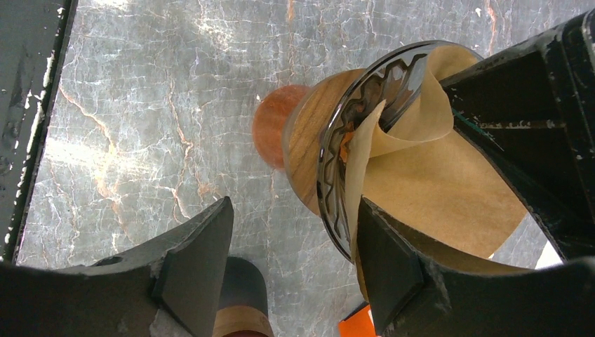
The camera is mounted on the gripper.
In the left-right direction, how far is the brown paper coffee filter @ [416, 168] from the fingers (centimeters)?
6.3 centimeters right.
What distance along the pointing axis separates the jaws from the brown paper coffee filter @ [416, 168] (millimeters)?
17 millimeters.
